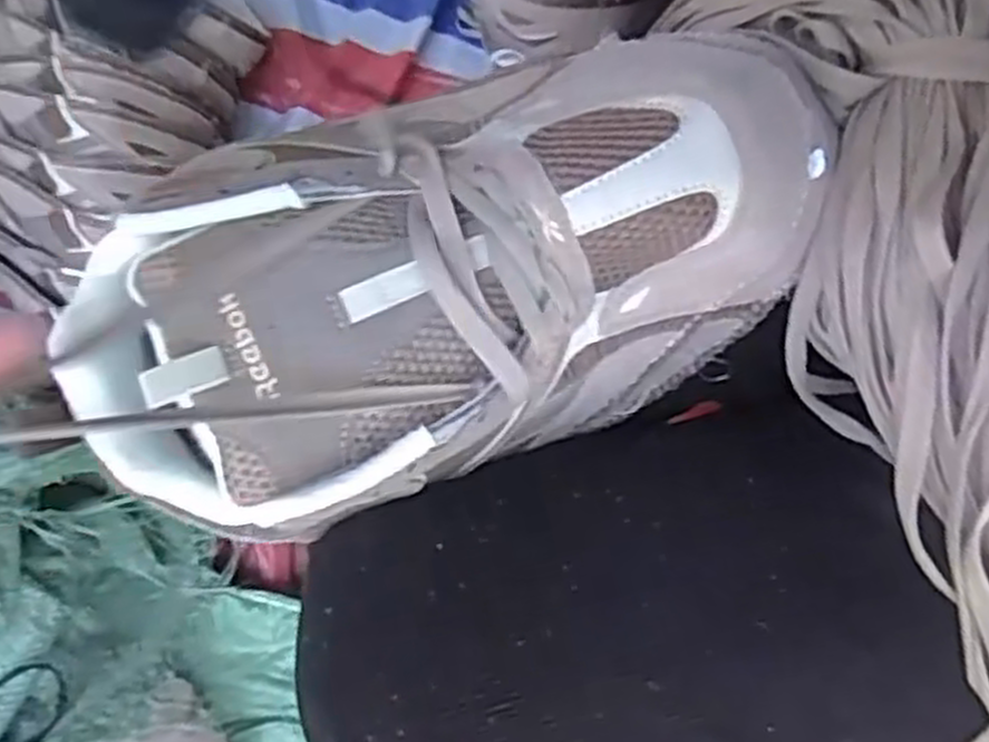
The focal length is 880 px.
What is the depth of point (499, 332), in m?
0.258
